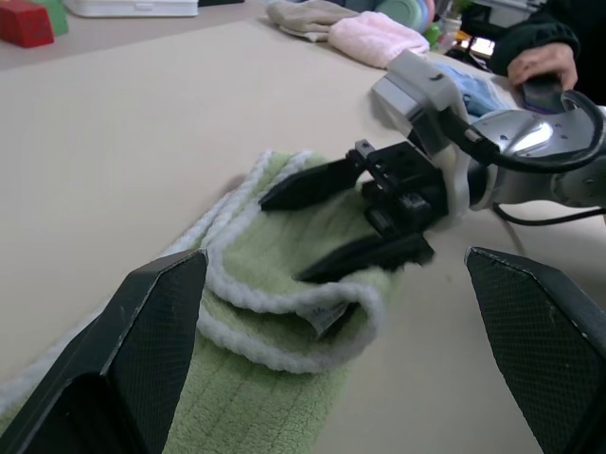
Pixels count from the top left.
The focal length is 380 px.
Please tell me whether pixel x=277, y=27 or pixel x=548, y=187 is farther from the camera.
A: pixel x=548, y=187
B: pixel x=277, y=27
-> B
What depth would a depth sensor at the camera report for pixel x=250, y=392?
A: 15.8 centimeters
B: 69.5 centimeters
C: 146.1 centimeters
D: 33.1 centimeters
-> A
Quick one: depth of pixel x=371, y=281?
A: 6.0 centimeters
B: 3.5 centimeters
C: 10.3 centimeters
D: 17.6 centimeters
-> D
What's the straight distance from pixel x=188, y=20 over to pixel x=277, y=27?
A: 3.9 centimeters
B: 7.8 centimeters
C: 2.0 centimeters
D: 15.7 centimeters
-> D
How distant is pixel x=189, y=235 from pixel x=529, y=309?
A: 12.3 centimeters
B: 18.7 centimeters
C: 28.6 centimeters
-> B
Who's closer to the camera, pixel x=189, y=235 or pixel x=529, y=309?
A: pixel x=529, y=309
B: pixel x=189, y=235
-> A
